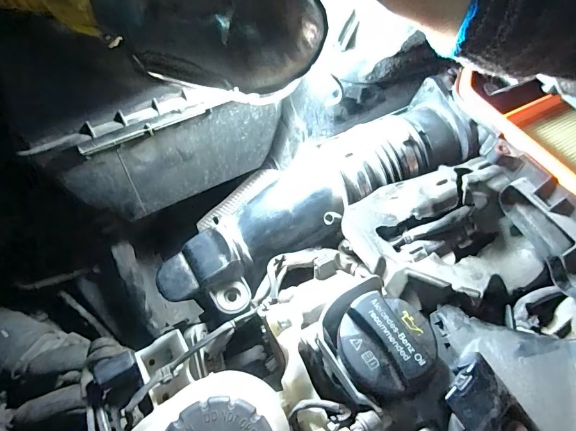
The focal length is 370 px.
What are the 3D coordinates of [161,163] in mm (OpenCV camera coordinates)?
(-117, -49, 354)

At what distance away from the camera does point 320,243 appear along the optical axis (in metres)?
0.32

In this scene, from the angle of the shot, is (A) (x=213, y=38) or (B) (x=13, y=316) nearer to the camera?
(A) (x=213, y=38)

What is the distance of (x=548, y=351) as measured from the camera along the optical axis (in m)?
0.24

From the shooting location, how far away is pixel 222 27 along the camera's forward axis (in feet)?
0.73

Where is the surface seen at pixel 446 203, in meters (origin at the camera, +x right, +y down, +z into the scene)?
(0.131, -0.010, 0.301)

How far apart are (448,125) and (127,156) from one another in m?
0.29

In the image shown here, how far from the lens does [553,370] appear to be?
23.4 centimetres

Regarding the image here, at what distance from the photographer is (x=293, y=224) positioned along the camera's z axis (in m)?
0.31

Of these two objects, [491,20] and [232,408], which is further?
[232,408]

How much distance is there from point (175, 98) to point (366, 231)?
18.5 cm

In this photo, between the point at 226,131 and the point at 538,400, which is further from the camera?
the point at 226,131

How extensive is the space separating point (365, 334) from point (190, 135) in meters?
0.23

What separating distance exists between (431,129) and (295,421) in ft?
0.86

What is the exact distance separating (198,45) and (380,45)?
18.8 centimetres

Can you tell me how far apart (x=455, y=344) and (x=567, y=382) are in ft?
0.24

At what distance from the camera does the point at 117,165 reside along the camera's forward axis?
32.7 centimetres

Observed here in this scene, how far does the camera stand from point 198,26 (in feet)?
0.74

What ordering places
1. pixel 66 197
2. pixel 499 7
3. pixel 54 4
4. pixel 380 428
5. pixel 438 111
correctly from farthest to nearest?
pixel 66 197
pixel 438 111
pixel 54 4
pixel 380 428
pixel 499 7

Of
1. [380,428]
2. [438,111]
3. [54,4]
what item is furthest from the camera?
[438,111]

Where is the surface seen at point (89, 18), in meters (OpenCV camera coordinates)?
(-0.147, -0.147, 0.284)

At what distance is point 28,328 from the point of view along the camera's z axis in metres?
0.49

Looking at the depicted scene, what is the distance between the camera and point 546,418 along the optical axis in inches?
8.56
